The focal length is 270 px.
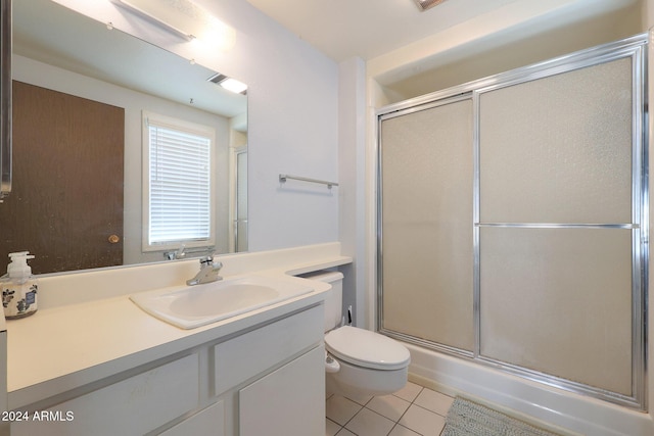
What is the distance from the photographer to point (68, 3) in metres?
0.95

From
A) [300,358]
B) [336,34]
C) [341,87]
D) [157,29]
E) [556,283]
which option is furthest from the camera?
[341,87]

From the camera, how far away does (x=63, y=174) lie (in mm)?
940

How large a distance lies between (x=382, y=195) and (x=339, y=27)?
1.17 metres

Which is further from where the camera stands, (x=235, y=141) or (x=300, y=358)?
(x=235, y=141)

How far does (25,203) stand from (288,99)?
1.32 metres

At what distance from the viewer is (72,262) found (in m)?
0.95

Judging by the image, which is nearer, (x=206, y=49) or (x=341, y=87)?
(x=206, y=49)

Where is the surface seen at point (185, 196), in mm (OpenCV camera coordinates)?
(-666, -101, 1249)

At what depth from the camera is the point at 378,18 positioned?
1608 mm

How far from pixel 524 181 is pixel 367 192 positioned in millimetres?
1000

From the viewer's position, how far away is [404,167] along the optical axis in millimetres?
2012

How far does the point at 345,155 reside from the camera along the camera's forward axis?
6.75 feet

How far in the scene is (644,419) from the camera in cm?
120

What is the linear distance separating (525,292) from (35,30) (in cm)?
247

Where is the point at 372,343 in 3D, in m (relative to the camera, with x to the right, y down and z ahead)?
(0.25, 0.69, 1.45)

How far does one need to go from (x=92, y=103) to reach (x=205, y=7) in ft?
2.37

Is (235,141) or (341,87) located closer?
(235,141)

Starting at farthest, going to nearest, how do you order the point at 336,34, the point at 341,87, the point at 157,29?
the point at 341,87 > the point at 336,34 > the point at 157,29

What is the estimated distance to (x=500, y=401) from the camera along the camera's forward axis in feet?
5.06

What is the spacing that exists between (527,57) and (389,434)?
248cm

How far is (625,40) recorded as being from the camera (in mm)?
1264

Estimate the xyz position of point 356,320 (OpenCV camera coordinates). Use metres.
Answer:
(0.22, 0.77, 1.99)
